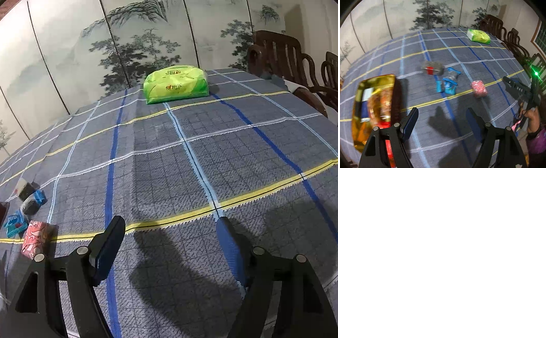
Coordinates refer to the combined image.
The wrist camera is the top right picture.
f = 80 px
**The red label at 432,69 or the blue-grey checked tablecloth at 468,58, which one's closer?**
the red label

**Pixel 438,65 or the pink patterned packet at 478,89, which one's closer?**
the pink patterned packet at 478,89

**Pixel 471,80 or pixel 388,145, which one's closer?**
pixel 388,145

